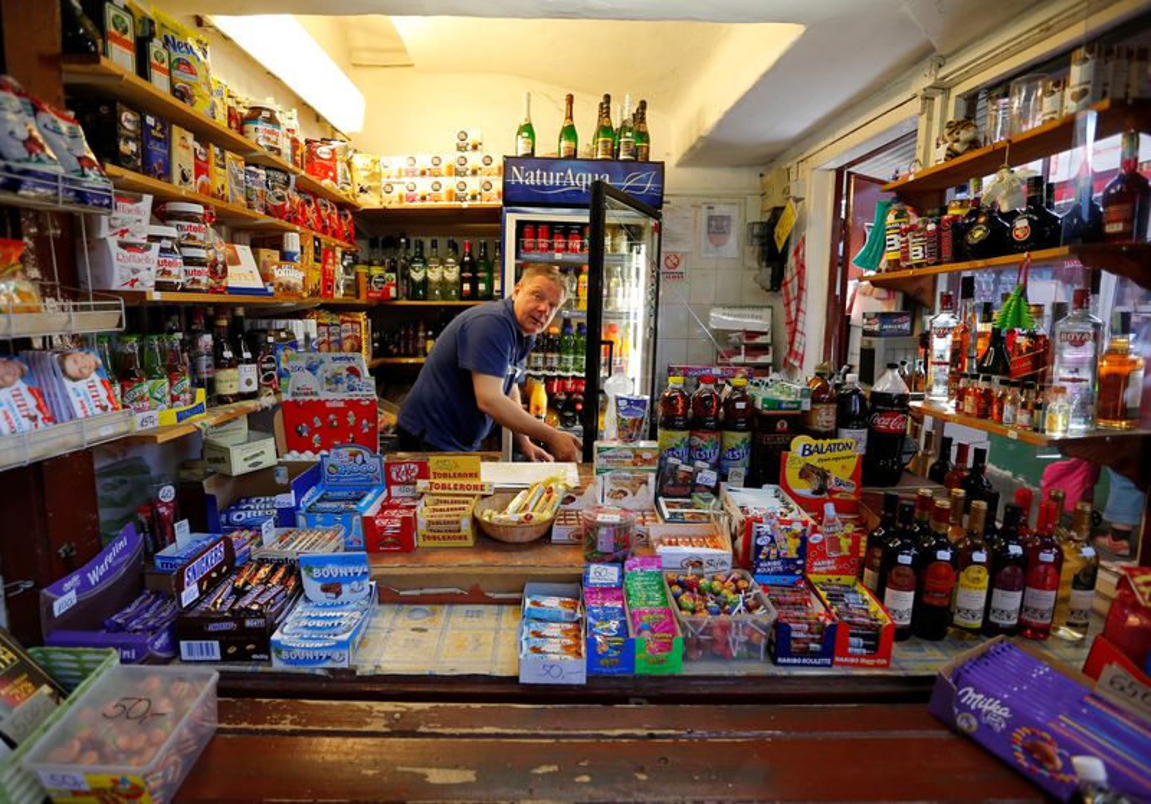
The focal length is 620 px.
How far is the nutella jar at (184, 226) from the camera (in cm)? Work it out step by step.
Edges: (164, 223), (210, 223)
Physical size ≈ 17.8 cm
Apparent size = 210 - 164 = 46 px
Distance = focal length * physical size / apparent size = 620 * 17.8 / 46 = 239.9 cm
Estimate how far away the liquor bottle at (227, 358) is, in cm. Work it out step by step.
Edges: (224, 313), (224, 404)
Physical size ≈ 39.1 cm
Apparent size = 404 - 313 = 91 px
Distance = focal length * physical size / apparent size = 620 * 39.1 / 91 = 266.4 cm
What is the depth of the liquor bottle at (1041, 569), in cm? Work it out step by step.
Edges: (1051, 499), (1035, 639)
Physical size ≈ 36.8 cm
Apparent size = sqrt((1051 - 1035)^2 + (639 - 499)^2) = 141 px
Distance = focal length * physical size / apparent size = 620 * 36.8 / 141 = 161.8 cm
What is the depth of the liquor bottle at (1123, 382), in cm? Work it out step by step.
Edges: (1122, 333), (1122, 428)
Physical size ≈ 26.5 cm
Apparent size = 428 - 333 = 95 px
Distance = focal length * physical size / apparent size = 620 * 26.5 / 95 = 172.9 cm
